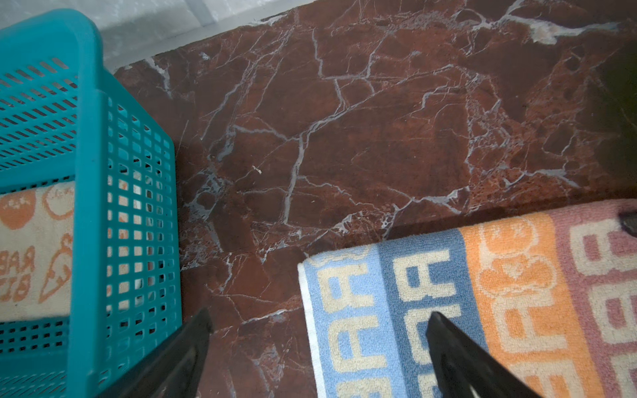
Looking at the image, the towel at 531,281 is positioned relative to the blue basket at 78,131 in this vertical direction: down.
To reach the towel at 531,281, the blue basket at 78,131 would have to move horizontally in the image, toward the right.
